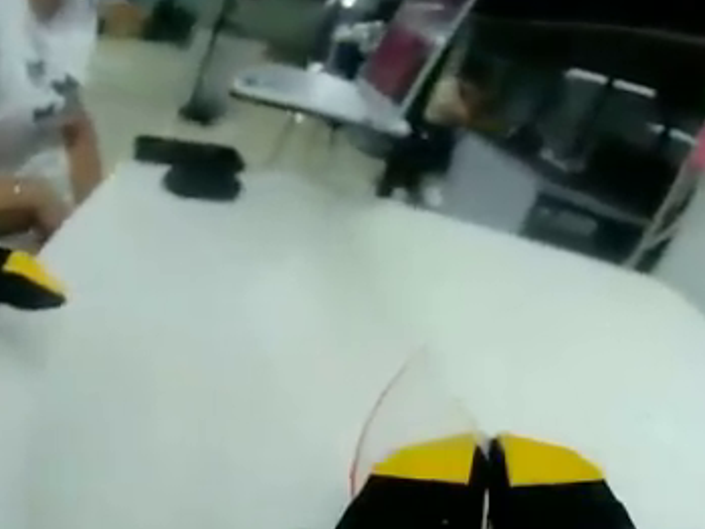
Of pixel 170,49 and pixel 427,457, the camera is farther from pixel 170,49.
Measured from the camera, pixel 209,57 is 333.8 centimeters away.
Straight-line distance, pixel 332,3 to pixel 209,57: 120.1 centimeters.
